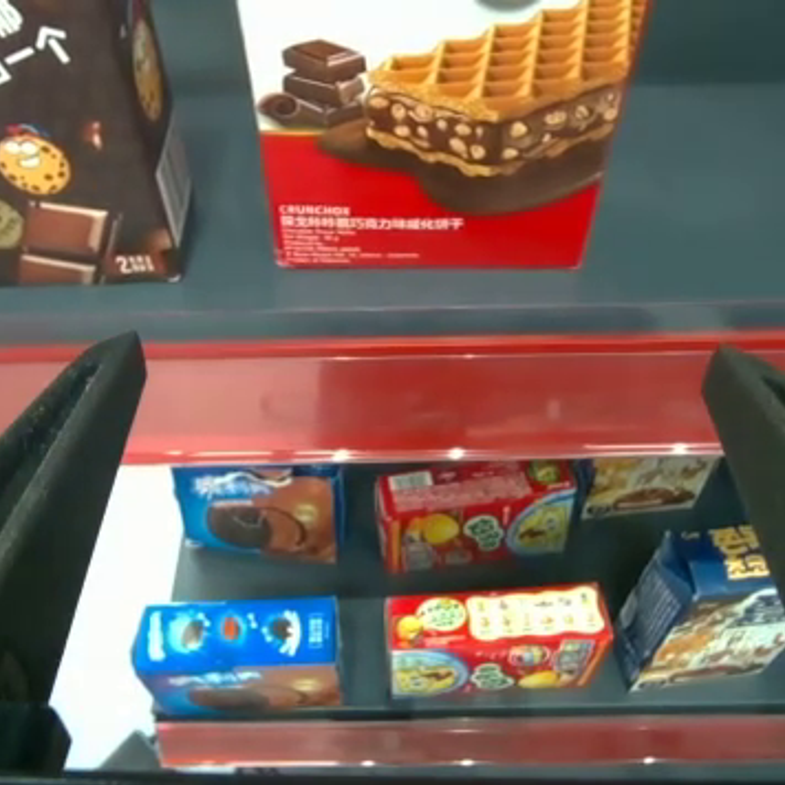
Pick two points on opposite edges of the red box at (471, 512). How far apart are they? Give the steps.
Real span ≈ 14.2 cm
Opposite edges: (380, 523), (573, 500)
Apparent span = √((573 − 380)² + (523 − 500)²) = 194 px
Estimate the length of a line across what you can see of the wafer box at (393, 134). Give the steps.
Real span ≈ 9.0 cm
Opposite edges: (261, 134), (616, 134)
Apparent span = 616 − 261 = 355 px
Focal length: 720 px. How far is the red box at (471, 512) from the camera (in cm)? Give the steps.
Distance = focal length × real span ÷ apparent span = 720 × 14.2 ÷ 194 = 52.7 cm
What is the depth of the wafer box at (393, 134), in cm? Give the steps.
Distance = focal length × real span ÷ apparent span = 720 × 9.0 ÷ 355 = 18.3 cm
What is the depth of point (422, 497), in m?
0.51
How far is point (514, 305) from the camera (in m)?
0.21
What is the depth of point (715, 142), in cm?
25.7
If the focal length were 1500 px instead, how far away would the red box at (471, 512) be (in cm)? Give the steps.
Distance = focal length × real span ÷ apparent span = 1500 × 14.2 ÷ 194 = 109.8 cm
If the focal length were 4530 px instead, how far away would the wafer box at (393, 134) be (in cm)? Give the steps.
Distance = focal length × real span ÷ apparent span = 4530 × 9.0 ÷ 355 = 114.8 cm
